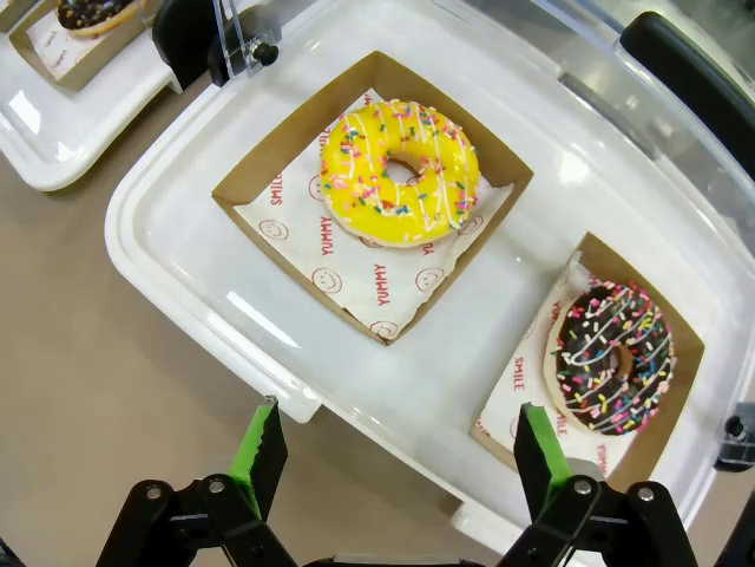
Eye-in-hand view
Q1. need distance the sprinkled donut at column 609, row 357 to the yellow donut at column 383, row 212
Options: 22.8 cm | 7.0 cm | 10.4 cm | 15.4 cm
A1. 15.4 cm

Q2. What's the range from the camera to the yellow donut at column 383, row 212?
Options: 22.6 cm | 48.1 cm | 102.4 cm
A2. 22.6 cm

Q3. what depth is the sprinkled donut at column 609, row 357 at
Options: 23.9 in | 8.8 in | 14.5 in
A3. 8.8 in

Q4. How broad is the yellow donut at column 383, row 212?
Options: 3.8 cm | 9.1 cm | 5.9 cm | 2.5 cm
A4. 9.1 cm

